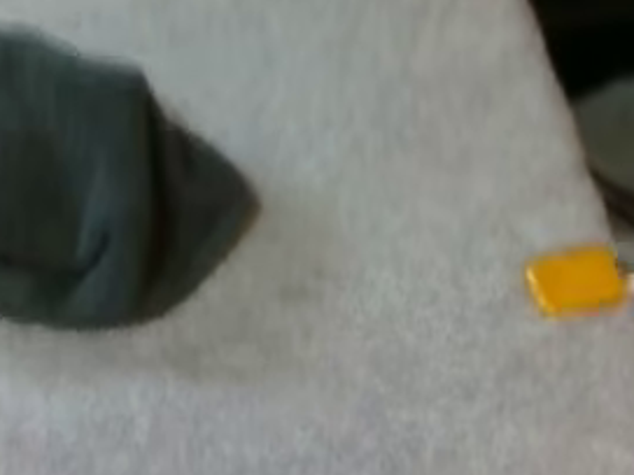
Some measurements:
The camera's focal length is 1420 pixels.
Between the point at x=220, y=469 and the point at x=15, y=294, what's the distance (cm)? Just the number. 10.5
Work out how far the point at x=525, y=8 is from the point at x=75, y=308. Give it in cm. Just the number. 22.9
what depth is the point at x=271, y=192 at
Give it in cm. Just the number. 55.5
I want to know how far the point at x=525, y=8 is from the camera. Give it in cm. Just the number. 59.8
